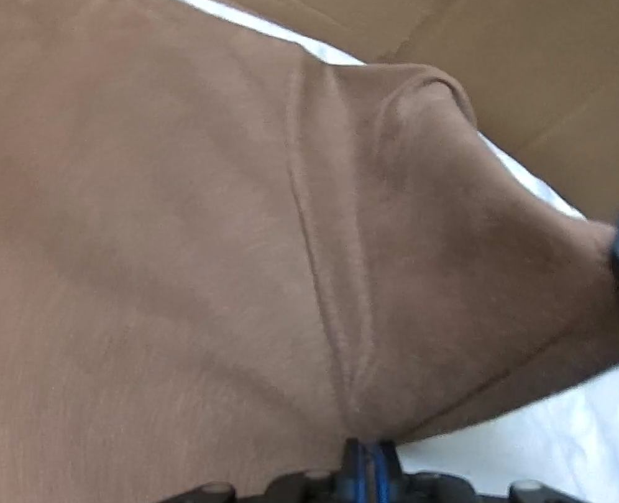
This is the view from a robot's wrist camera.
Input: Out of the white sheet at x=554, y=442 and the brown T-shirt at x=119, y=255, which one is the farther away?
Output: The white sheet is the more distant one.
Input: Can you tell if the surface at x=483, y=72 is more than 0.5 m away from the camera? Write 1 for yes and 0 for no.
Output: 0
